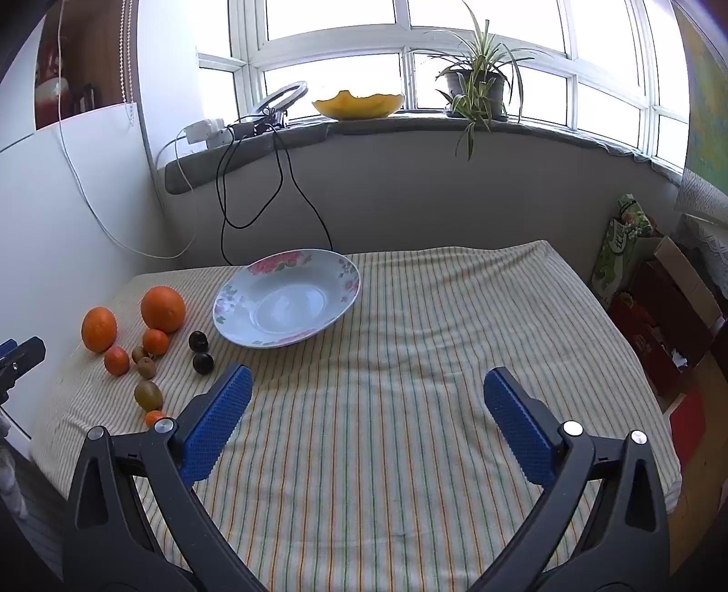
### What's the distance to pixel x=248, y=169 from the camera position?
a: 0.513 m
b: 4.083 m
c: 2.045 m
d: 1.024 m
a

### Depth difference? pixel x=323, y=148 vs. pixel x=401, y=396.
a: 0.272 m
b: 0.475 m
a

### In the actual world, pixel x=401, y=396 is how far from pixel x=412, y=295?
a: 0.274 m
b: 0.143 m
b

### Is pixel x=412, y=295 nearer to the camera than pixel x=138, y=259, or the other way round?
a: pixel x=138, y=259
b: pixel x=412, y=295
b

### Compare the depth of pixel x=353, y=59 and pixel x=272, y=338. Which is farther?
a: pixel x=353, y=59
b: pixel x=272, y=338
a

